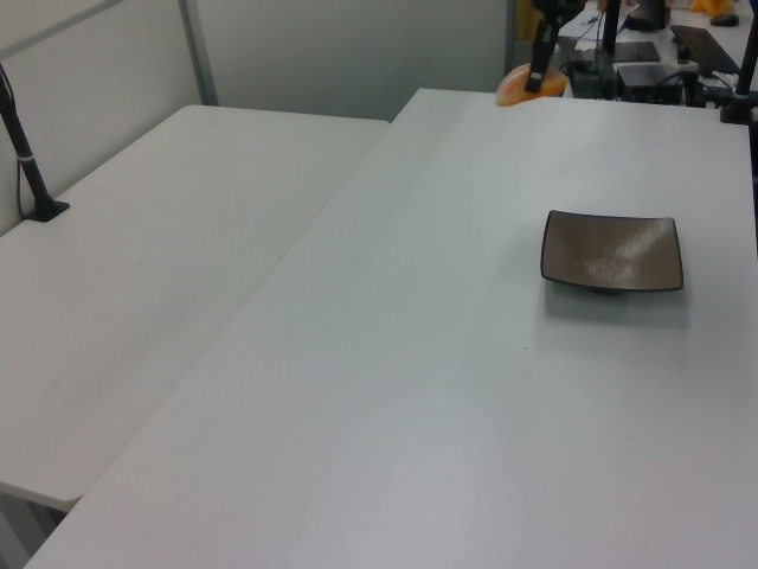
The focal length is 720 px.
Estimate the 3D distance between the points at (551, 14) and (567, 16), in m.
0.026
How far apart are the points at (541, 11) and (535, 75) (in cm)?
10.3
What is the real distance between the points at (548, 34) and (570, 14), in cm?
4.4
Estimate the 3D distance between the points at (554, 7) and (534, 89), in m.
0.134
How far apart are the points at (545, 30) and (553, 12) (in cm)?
2.8
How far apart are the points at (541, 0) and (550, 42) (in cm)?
6.5
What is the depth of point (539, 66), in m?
1.145
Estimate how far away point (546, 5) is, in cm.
110.0
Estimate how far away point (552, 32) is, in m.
1.113
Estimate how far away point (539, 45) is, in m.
1.107
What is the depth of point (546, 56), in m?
1.121
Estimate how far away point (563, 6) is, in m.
1.095
